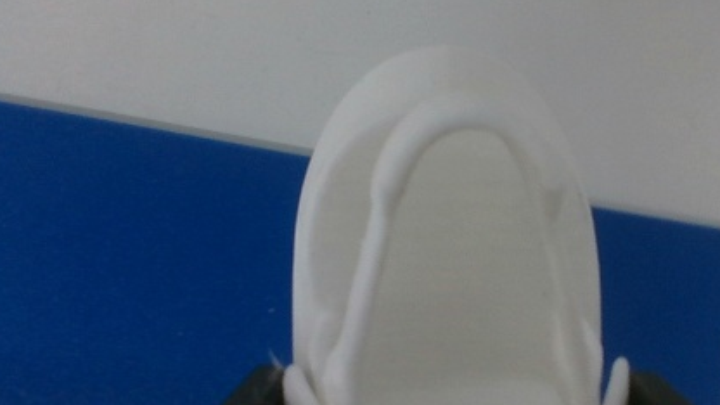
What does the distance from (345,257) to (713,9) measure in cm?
11.3

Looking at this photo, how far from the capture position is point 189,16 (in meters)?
0.185

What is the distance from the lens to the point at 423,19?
0.189 metres

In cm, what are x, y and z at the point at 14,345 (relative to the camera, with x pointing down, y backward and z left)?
(3.3, -18.5, 8.0)

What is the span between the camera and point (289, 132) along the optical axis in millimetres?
187

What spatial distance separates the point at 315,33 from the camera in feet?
0.615

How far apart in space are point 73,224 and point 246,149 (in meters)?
0.043

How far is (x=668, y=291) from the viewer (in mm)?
190

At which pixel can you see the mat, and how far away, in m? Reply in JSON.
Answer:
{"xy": [59, 288], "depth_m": 0.186}

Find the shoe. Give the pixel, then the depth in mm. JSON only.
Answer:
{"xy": [449, 236], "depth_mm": 141}

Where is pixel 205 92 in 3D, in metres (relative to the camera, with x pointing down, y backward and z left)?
(-0.026, -0.186, 0.036)

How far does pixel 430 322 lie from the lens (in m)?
0.131

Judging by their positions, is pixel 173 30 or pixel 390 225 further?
pixel 173 30

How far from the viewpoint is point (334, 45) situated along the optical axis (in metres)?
0.188

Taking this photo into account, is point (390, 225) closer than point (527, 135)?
Yes

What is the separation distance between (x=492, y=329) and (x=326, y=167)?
63 millimetres

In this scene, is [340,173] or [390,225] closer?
[390,225]

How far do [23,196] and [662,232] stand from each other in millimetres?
152

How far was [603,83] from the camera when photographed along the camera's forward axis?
0.190 meters
